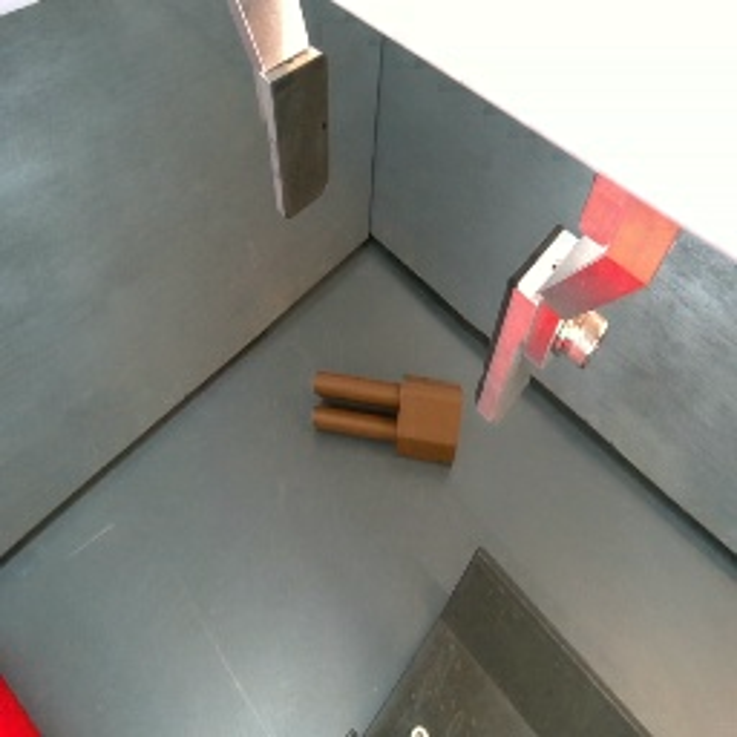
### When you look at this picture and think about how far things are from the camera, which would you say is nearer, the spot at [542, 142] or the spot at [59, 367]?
It's the spot at [59, 367].

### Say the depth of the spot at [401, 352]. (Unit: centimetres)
The spot at [401, 352] sits about 35.8 cm away.

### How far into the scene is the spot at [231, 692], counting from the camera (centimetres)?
25.0 cm.

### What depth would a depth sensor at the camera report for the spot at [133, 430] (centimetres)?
I'd say 31.3 cm.

